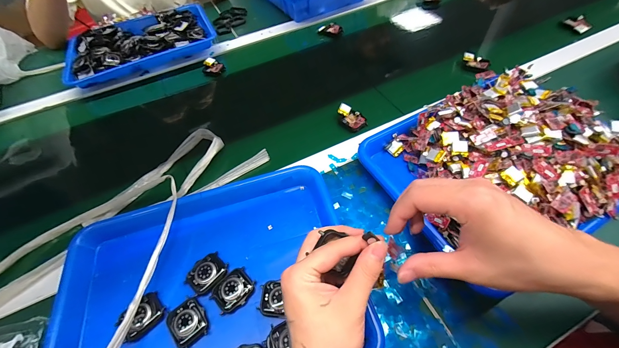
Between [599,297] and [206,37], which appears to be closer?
[599,297]

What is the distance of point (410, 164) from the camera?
39.4cm

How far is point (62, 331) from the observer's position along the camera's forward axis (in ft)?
0.946

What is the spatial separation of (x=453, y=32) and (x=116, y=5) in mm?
1272

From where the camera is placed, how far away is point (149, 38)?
0.602 meters

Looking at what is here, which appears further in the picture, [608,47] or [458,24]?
[458,24]

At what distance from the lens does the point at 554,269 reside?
0.176 metres

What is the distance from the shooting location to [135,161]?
2.626ft

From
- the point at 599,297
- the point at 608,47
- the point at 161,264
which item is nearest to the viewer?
the point at 599,297

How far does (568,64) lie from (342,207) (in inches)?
28.47

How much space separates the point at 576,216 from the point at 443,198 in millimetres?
225

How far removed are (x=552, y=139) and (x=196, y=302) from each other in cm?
47.3

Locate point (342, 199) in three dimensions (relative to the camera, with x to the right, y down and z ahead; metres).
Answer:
(0.047, 0.037, 0.381)

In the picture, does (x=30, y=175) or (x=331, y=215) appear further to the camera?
(x=30, y=175)

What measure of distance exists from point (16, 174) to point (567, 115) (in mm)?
1099

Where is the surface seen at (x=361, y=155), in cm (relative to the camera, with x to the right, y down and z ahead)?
(7.5, -2.7, 38.6)

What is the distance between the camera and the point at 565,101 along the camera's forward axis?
0.378 meters

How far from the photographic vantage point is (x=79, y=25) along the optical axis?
2.911ft

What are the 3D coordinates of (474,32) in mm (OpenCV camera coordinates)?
(687, -591, 1119)

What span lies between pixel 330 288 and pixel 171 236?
0.251 metres

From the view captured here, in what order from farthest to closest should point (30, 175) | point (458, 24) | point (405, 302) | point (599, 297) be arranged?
1. point (458, 24)
2. point (30, 175)
3. point (405, 302)
4. point (599, 297)

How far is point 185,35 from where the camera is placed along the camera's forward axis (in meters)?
0.624

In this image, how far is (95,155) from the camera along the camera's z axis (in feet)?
2.419
